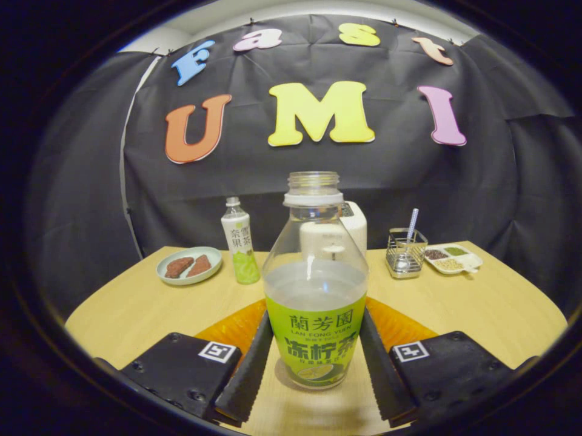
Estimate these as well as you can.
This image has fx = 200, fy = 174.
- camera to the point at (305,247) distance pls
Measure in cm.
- 9.4 centimetres
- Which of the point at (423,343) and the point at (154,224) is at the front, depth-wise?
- The point at (423,343)
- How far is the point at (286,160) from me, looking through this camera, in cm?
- 59.7 centimetres
